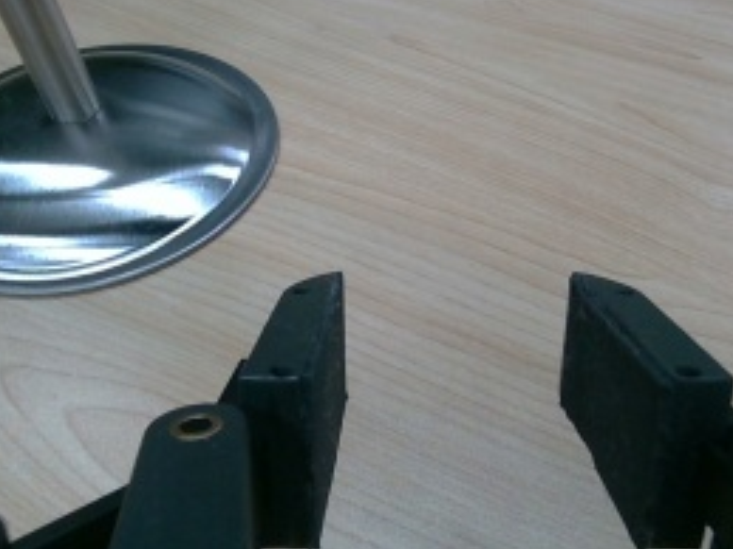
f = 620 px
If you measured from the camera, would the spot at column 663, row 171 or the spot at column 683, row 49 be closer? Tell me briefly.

Should be the spot at column 663, row 171.

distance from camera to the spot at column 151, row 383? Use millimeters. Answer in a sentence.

Its depth is about 188 millimeters.

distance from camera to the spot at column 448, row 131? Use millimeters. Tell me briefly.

261 millimeters from the camera.

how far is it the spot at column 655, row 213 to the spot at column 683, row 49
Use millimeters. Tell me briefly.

122 millimeters

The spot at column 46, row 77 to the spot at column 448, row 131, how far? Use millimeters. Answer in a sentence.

It's about 154 millimeters.

